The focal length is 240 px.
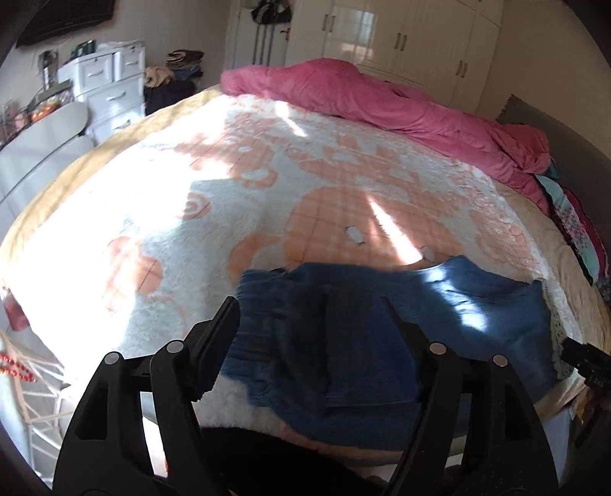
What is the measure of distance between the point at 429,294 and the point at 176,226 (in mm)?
312

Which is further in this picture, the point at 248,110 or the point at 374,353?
the point at 248,110

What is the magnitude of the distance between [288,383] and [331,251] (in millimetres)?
165

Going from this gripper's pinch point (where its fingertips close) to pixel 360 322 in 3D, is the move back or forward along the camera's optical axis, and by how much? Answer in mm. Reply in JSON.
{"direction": "forward", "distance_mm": 49}

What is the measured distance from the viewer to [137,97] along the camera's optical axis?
992 millimetres

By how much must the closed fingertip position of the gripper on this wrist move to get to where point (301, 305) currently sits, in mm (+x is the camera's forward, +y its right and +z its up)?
(43, -3, -14)

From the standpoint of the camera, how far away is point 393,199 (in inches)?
15.31

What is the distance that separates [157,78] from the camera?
41.46 inches

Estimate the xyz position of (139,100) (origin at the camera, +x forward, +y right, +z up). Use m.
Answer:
(1.024, -1.074, 0.919)

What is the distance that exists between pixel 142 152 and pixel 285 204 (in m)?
0.326

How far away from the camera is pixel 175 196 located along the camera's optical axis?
0.975 ft

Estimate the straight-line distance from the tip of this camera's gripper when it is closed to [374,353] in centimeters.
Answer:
8.3

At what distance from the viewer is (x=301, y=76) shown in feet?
2.180

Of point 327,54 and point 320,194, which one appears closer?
point 320,194

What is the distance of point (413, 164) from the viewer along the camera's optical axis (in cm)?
53.5

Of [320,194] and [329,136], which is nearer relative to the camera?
[320,194]

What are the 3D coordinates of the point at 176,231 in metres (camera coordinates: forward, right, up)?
(0.252, -0.155, 0.012)

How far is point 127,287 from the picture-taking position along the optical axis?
189mm

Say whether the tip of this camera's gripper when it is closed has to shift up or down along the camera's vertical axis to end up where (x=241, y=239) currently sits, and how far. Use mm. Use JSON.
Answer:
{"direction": "up", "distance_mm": 38}

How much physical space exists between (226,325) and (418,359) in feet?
0.251

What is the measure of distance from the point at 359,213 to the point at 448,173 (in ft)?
1.436

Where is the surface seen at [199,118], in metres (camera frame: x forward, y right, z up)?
(0.526, -0.285, 0.333)

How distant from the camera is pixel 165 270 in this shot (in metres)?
0.213

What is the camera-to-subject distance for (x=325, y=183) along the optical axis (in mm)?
382

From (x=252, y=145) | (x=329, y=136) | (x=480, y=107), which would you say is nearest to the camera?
(x=252, y=145)

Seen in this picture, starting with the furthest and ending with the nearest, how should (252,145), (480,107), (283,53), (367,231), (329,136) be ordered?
(283,53) → (480,107) → (329,136) → (252,145) → (367,231)

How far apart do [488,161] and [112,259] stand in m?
1.143
